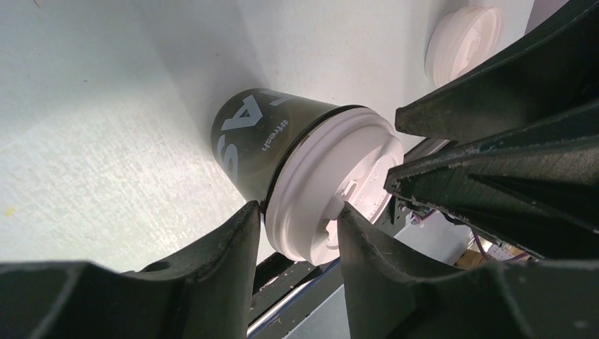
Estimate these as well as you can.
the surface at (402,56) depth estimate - 12.1 in
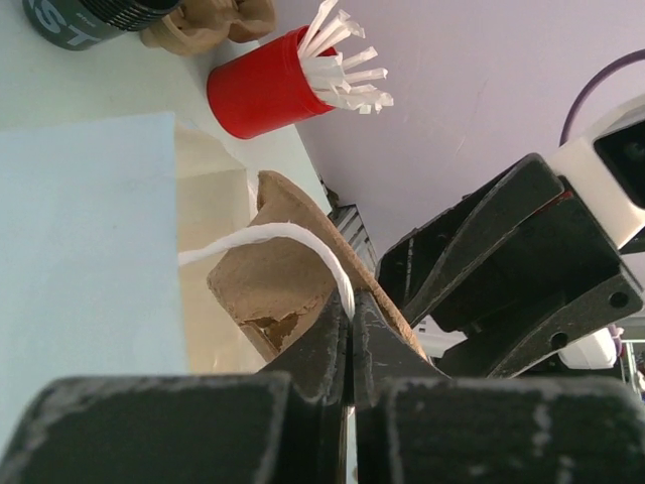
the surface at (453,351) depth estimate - 9.0 in
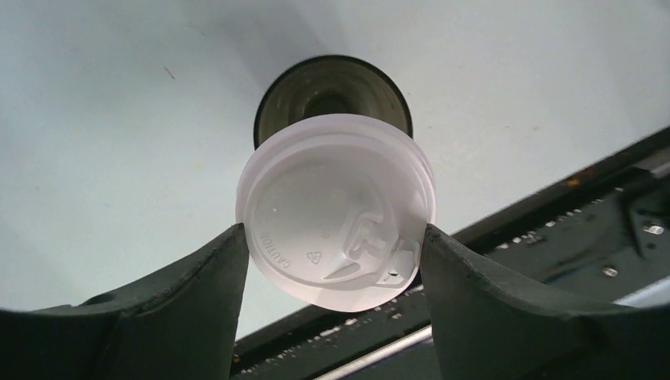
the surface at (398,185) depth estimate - 5.5 in
